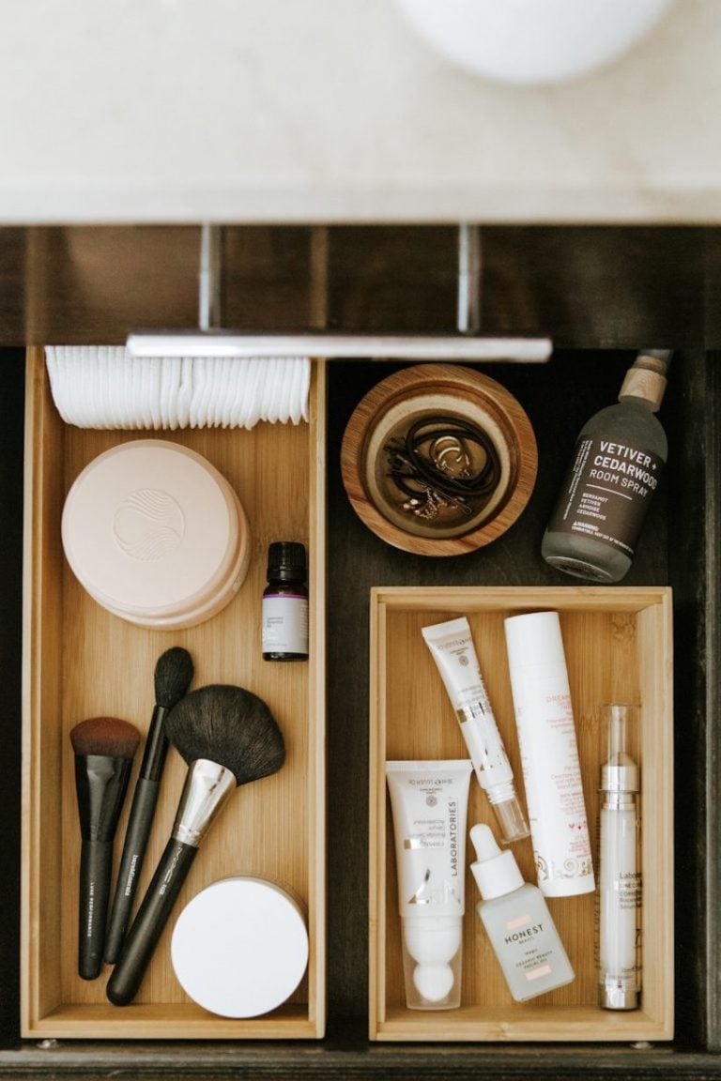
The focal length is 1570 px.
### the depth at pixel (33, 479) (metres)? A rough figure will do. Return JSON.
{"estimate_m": 0.81}

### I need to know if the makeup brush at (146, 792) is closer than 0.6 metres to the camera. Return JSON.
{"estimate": false}

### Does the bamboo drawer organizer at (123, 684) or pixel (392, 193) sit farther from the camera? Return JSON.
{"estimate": "bamboo drawer organizer at (123, 684)"}

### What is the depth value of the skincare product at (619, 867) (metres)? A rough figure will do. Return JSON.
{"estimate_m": 0.82}

